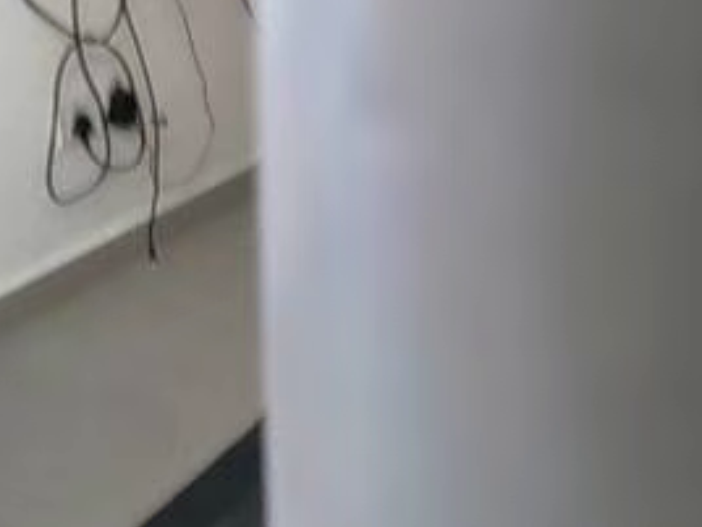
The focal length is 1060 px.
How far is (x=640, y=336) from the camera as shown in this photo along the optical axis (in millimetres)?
61

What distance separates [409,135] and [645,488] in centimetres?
2.8

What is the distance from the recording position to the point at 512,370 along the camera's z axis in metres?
0.064

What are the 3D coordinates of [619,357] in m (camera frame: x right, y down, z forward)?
(0.016, 0.006, 0.062)

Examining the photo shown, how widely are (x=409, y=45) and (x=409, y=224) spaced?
0.013 m

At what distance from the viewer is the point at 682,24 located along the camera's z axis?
0.053 metres

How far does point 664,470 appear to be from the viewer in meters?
0.065

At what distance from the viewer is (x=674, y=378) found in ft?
0.203

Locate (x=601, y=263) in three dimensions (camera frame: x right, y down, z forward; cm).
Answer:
(1.4, 0.0, 6.0)

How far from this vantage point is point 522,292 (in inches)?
2.41

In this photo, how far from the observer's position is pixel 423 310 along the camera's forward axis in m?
0.062

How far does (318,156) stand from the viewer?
0.182 ft

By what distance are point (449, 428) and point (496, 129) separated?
2.0cm

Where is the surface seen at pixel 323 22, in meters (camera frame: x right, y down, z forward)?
(-0.001, -0.012, 0.052)

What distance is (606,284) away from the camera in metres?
0.060
